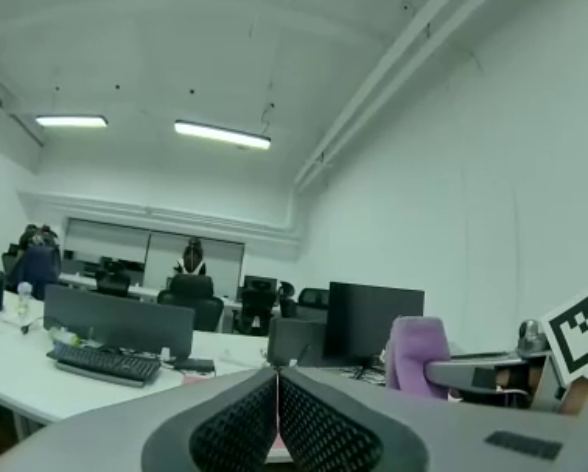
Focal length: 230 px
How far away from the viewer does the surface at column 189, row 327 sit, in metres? 0.97
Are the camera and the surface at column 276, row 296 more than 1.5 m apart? Yes
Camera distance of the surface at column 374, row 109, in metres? 2.02
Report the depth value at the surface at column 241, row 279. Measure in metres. 4.09
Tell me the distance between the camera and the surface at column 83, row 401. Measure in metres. 0.43
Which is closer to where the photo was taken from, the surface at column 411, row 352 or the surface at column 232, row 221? surface at column 411, row 352
